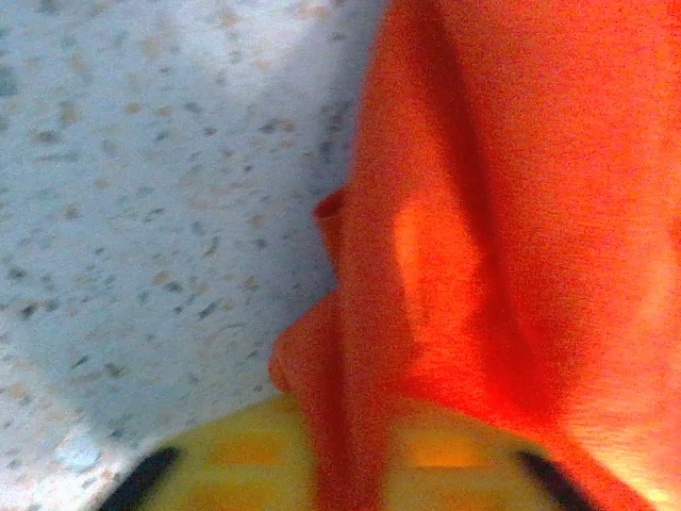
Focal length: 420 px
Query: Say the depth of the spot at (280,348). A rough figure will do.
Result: 3 inches.
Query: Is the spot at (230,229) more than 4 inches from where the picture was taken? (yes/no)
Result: No.
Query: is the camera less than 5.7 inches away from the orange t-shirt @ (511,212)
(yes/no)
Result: Yes.
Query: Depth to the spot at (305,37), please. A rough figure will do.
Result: 3 inches.
